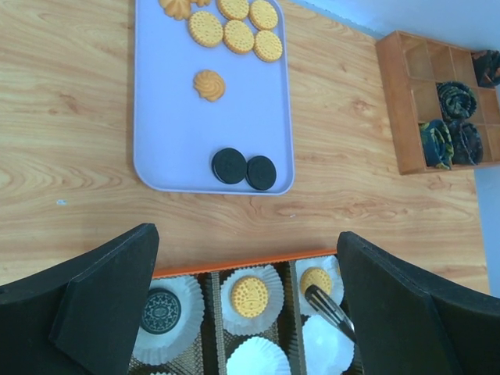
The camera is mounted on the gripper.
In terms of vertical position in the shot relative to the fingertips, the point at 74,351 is further down.
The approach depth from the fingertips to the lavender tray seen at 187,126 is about 24.6 cm.
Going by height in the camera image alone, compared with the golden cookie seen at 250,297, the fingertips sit higher.
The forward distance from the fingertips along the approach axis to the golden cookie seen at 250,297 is 8.2 cm.
